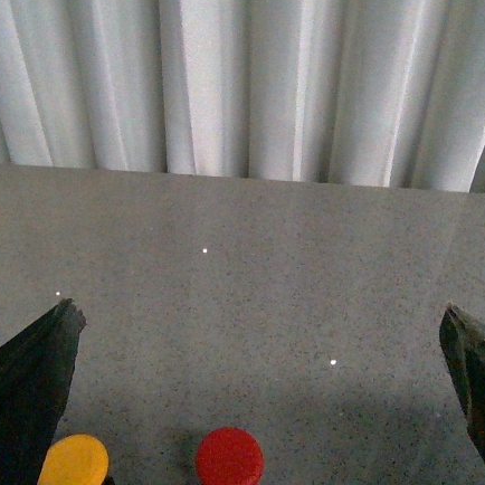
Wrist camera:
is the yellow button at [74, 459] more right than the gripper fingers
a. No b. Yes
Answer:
a. No
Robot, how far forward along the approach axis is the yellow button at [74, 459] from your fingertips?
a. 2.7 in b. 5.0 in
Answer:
a. 2.7 in
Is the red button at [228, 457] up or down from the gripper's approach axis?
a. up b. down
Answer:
b. down
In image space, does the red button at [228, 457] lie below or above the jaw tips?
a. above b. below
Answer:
b. below
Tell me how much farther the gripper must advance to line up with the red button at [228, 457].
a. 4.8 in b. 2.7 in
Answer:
b. 2.7 in
